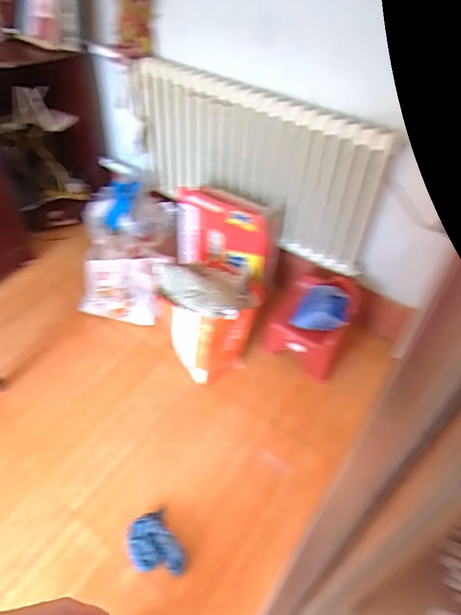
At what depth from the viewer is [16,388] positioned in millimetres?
1588

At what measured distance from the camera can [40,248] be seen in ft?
6.890

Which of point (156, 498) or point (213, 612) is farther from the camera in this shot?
point (156, 498)

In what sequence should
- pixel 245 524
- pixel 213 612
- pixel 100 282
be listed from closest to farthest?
pixel 213 612, pixel 245 524, pixel 100 282

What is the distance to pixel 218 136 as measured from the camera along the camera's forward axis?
151.6cm

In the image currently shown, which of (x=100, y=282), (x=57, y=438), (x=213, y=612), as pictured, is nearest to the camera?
(x=213, y=612)

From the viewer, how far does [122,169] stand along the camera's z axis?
198.3cm

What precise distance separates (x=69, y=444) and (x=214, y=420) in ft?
1.556

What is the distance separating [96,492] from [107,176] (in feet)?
4.357

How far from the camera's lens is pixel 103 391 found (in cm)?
162.2

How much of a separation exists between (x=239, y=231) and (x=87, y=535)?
1.053 m

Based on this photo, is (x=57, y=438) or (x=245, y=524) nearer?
(x=245, y=524)

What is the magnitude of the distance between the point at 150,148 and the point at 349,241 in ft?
2.756

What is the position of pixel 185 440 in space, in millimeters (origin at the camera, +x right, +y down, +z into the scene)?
(-148, 436, 1493)

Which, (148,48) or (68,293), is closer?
(148,48)

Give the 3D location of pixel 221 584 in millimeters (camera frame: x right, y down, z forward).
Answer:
(-24, 742, 1219)

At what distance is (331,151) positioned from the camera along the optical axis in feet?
4.408

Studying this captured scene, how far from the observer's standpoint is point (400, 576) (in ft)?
1.509

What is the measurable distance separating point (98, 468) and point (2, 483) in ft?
0.957

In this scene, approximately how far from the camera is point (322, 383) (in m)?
1.549

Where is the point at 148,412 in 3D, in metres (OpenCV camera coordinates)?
(-0.280, 0.356, 1.546)

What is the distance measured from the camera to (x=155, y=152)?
177.7cm

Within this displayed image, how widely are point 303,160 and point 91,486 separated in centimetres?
120.0
